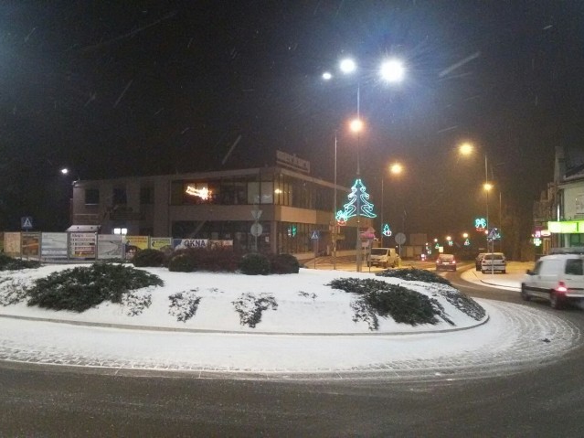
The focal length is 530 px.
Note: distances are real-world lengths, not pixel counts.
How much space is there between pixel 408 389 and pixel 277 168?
139 feet

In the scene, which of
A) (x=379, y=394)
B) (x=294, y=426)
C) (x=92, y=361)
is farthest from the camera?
(x=92, y=361)

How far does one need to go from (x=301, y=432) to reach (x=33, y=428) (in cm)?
269

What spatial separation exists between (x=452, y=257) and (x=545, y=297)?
26.9 metres

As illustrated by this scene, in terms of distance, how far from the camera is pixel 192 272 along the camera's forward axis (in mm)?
15981

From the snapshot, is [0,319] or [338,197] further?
[338,197]

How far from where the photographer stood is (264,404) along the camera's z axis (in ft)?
20.9

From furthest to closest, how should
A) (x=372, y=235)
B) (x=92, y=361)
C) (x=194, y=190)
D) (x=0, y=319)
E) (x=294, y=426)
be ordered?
(x=194, y=190), (x=372, y=235), (x=0, y=319), (x=92, y=361), (x=294, y=426)

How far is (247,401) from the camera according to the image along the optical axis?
6.49 m

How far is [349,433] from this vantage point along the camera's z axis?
5.37 m

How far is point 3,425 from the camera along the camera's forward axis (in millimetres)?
5551

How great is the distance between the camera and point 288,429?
551cm

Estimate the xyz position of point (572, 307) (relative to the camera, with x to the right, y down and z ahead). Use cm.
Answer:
(971, 307, 1795)

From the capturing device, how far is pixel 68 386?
7.13m

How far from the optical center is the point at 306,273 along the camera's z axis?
16.6m

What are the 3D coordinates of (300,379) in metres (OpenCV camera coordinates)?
(0.12, 2.33, 7.71)

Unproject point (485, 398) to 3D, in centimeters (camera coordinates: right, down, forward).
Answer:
(252, 233, 679)

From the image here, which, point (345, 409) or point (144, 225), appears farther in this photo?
point (144, 225)

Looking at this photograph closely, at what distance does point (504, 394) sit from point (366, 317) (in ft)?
15.7

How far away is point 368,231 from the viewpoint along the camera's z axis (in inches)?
1057

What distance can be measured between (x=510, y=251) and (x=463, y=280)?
48.7 m

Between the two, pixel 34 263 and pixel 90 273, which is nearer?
pixel 90 273

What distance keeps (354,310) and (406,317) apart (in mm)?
1198
